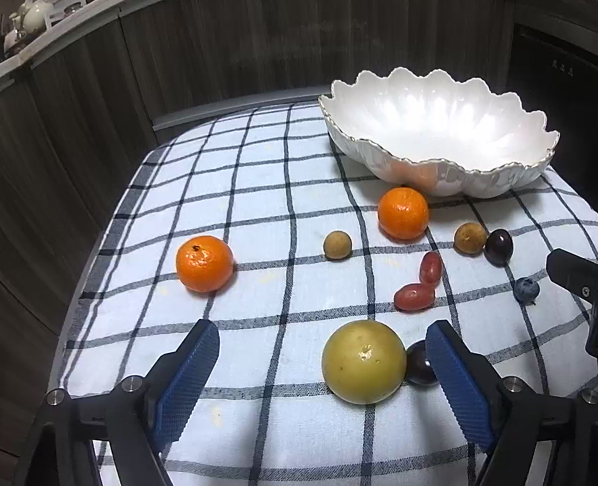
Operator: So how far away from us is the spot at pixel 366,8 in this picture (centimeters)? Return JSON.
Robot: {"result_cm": 52.7}
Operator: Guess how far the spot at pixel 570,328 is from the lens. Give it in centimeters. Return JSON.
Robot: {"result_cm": 15.2}
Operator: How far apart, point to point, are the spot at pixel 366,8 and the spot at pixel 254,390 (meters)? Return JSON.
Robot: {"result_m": 0.748}
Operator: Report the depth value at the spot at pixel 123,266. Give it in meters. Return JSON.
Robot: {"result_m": 0.262}
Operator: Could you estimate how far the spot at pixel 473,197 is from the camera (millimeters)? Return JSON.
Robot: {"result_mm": 269}
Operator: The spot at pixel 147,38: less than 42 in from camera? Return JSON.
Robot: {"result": true}
